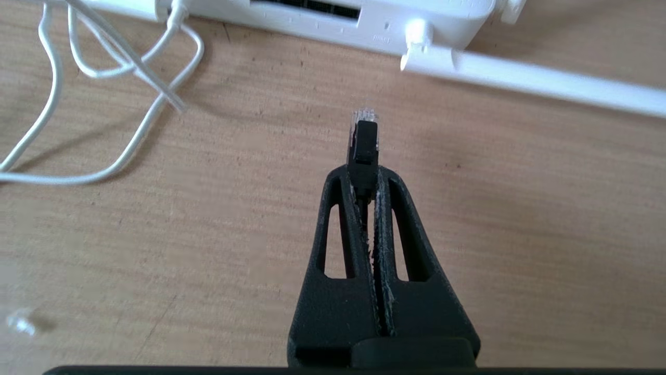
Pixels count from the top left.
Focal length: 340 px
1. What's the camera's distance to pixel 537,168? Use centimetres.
17.6
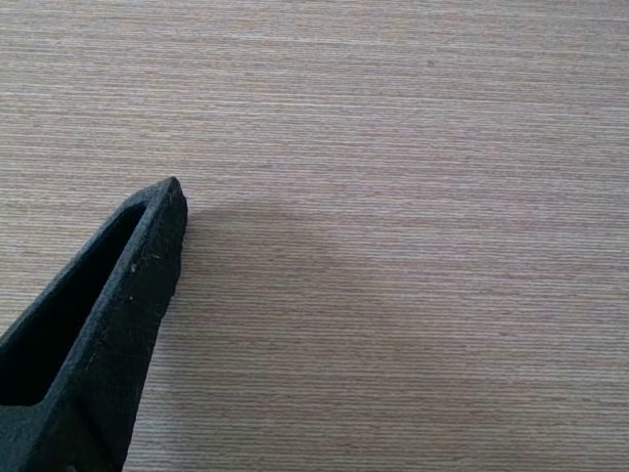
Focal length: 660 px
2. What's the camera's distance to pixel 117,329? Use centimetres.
9.2
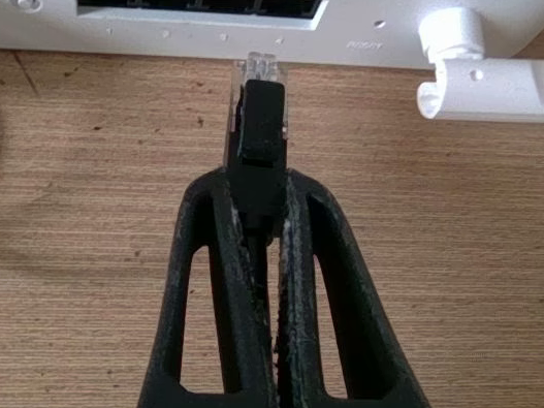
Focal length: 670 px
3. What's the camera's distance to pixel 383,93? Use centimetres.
17.6
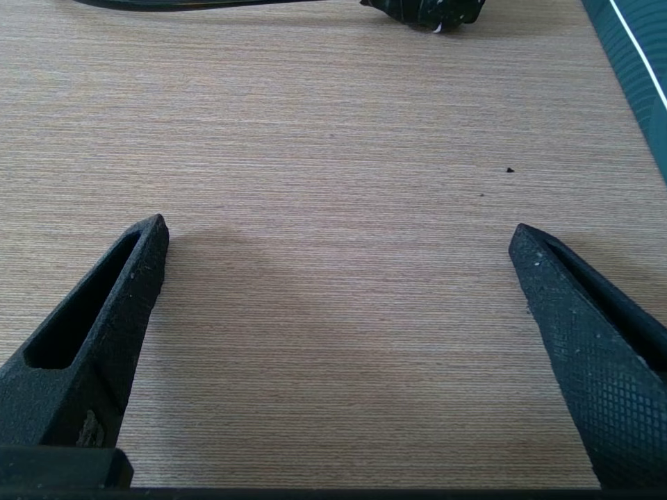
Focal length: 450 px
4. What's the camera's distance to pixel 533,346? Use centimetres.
12.8
